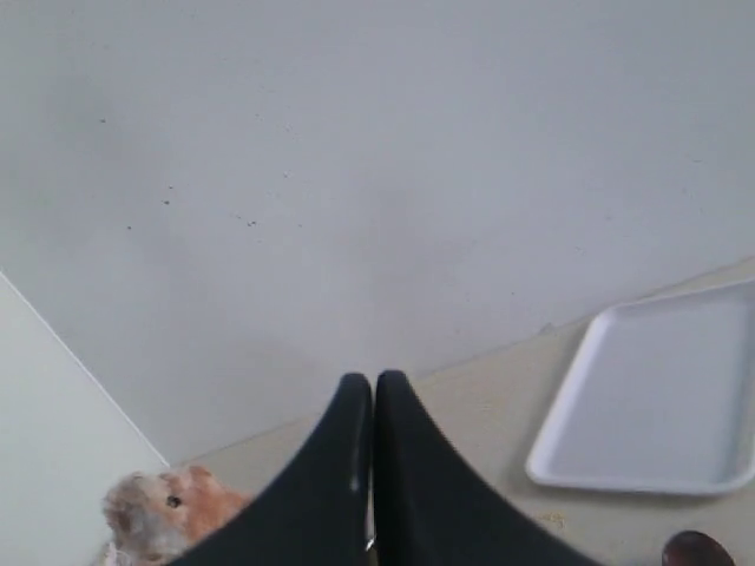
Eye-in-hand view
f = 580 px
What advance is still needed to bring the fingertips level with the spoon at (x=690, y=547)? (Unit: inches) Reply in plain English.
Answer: The approach-axis offset between the TCP and the spoon at (x=690, y=547) is 7.5 in.
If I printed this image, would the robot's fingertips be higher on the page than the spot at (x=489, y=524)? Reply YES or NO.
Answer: YES.
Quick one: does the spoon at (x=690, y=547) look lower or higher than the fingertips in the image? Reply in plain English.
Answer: In the image, the spoon at (x=690, y=547) appears lower than the fingertips.
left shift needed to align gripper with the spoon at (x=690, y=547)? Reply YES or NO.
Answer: NO
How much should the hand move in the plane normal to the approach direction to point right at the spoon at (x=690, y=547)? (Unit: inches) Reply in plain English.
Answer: The in-plane displacement from the gripper axis to the spoon at (x=690, y=547) amounts to 8.2 in right and 9.4 in down.
